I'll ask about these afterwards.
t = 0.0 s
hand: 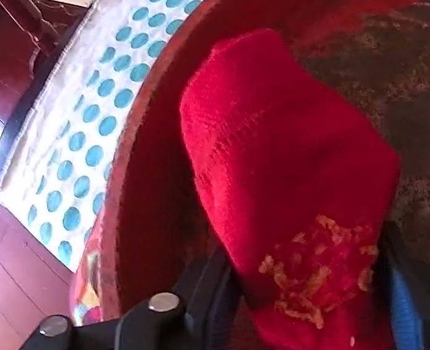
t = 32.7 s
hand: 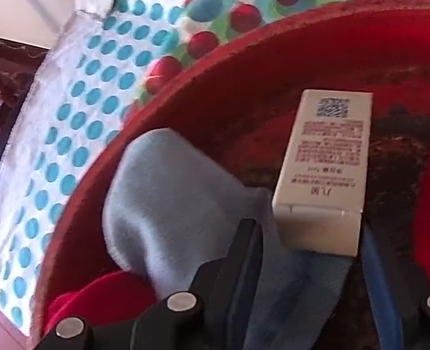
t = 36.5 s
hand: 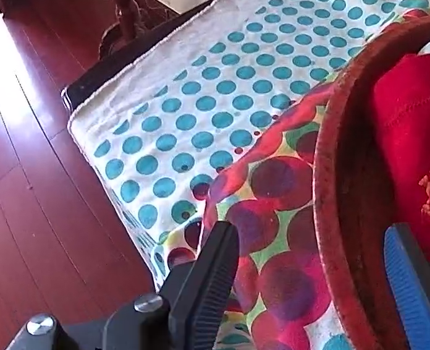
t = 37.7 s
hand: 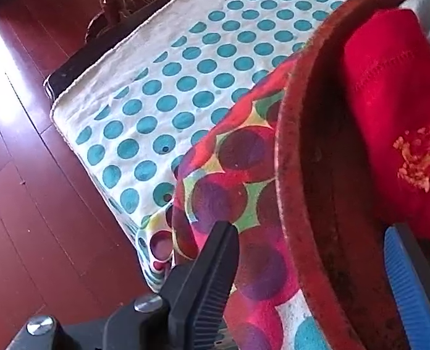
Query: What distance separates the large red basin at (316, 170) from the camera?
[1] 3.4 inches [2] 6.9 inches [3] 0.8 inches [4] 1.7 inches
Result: 2
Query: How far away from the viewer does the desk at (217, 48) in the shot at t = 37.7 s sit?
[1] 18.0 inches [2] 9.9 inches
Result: 1
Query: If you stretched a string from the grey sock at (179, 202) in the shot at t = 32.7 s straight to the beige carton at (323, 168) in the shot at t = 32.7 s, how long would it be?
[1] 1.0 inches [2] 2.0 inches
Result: 2
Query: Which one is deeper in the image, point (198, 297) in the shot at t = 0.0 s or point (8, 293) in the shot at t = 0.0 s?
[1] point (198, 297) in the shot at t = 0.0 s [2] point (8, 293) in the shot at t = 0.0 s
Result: 2
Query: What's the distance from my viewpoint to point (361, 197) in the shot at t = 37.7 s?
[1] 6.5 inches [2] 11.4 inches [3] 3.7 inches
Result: 1
